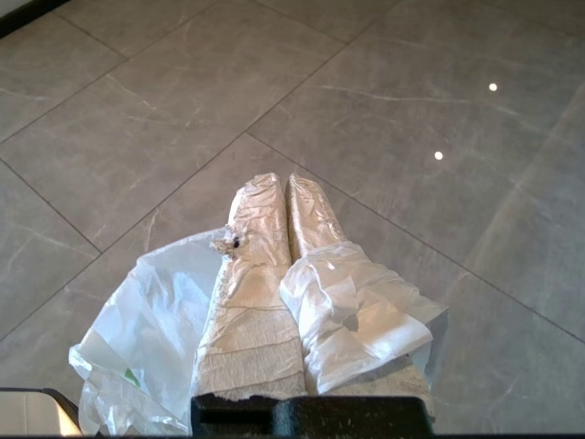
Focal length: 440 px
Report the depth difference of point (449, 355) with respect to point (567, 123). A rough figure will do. -31 centimeters
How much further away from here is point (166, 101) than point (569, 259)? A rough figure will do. 18 centimeters
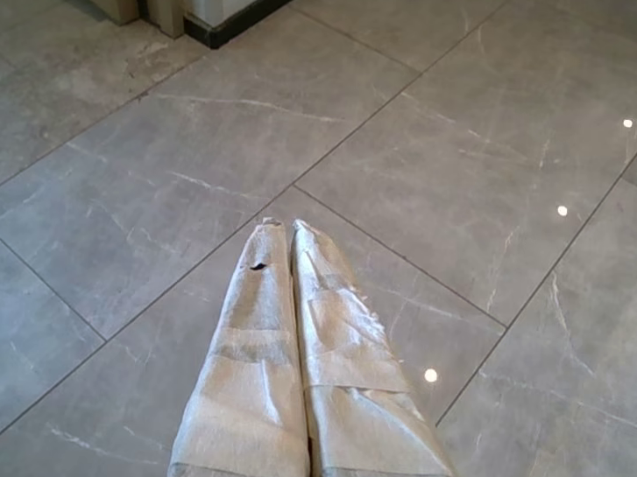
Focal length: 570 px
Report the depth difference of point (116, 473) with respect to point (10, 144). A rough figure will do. -32 centimeters
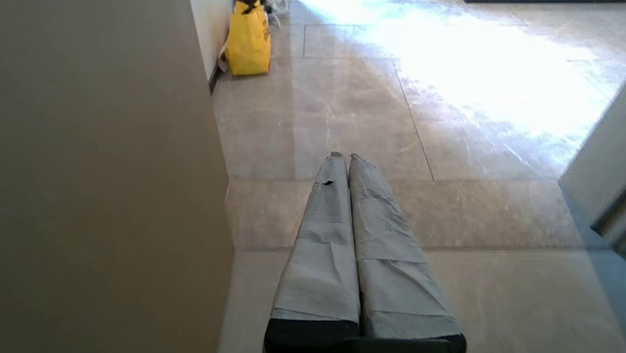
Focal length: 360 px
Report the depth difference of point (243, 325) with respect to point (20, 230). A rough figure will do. 52 centimeters
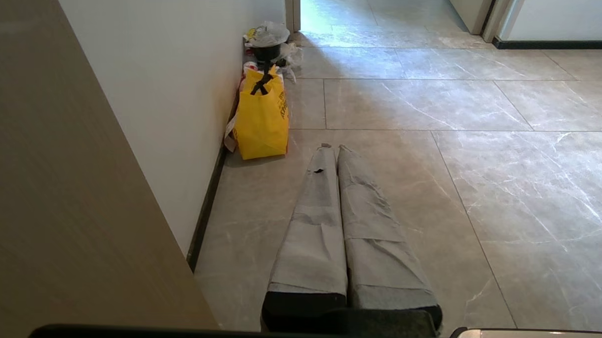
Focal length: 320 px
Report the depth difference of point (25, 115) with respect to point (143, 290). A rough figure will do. -11 centimeters
